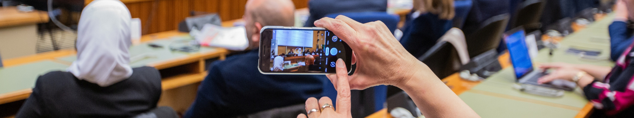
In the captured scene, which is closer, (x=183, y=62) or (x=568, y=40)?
(x=183, y=62)

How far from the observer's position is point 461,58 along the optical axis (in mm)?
2223

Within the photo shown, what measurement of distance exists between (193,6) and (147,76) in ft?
12.5

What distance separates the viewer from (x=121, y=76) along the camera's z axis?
1527mm

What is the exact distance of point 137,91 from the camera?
156 cm

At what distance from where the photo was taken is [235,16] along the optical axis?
590cm

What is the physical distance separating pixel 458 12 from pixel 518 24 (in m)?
1.11

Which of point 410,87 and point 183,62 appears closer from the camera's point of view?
point 410,87

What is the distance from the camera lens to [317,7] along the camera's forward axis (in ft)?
9.09

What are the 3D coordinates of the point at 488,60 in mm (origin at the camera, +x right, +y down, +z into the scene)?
(902, 8, 2473)

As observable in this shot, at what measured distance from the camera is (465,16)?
3193 millimetres

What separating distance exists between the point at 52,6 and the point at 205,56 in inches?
79.3

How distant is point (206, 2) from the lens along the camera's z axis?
5.38 m

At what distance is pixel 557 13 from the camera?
4.93m

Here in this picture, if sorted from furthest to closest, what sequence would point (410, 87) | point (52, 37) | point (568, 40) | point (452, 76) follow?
point (52, 37)
point (568, 40)
point (452, 76)
point (410, 87)

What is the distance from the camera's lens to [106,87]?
1.51m

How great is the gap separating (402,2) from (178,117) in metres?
4.96

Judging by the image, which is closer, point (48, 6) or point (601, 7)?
point (48, 6)

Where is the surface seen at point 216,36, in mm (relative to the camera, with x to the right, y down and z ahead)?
(-703, -154, 3299)

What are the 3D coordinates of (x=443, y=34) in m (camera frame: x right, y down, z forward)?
(0.74, -0.14, 2.75)

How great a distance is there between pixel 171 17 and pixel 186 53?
2.31m

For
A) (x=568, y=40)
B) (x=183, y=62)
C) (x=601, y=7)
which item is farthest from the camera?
(x=601, y=7)

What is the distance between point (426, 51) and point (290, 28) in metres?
1.98
